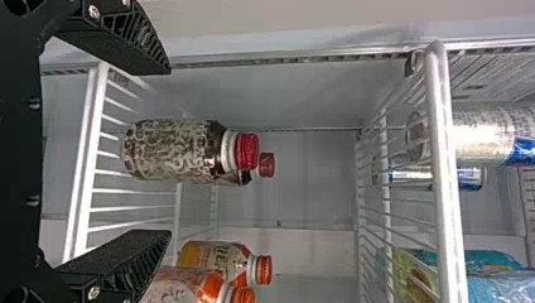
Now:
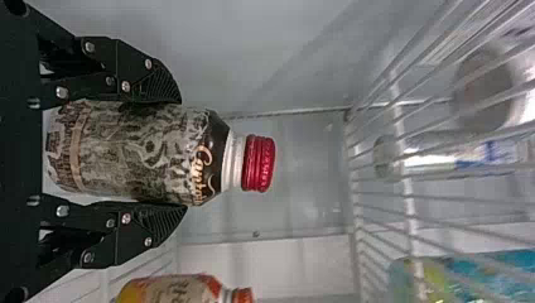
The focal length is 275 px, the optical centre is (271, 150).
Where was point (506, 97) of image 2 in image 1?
[421, 141]
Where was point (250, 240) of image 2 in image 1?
[274, 227]
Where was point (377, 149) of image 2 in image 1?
[373, 163]
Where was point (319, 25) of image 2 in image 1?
[326, 81]
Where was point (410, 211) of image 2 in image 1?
[387, 210]
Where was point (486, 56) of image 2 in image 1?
[416, 115]
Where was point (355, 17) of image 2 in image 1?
[349, 78]
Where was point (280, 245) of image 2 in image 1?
[298, 233]
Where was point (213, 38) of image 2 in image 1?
[258, 86]
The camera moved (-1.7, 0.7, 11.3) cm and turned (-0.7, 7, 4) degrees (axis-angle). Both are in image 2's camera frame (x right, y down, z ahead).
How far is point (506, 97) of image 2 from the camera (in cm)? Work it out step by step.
Match in image 1: (421, 141)
Lens distortion: small
Corrected for the turn = (421, 141) rotated by (0.7, -7, -4) degrees = (379, 129)
Parallax in x = 379 − 506 = -127 px
Pixels from centre = 379 − 271 = 108 px
Depth = (focal length × move right − pixels from centre × move ahead) ÷ parallax = (275 × (-1.7) − 108 × 11.3) ÷ (-127) = (-467.5 − 1220.4) ÷ (-127) = -1687.9 ÷ (-127) = 13.3 cm
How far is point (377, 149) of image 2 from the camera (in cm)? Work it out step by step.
Match in image 1: (373, 163)
Lens distortion: small
Corrected for the turn = (373, 163) rotated by (0.7, -7, -4) degrees = (337, 153)
Parallax in x = 337 − 377 = -40 px
Pixels from centre = 337 − 271 = 66 px
Depth = (focal length × move right − pixels from centre × move ahead) ÷ parallax = (275 × (-1.7) − 66 × 11.3) ÷ (-40) = (-467.5 − 745.8) ÷ (-40) = -1213.3 ÷ (-40) = 30.3 cm
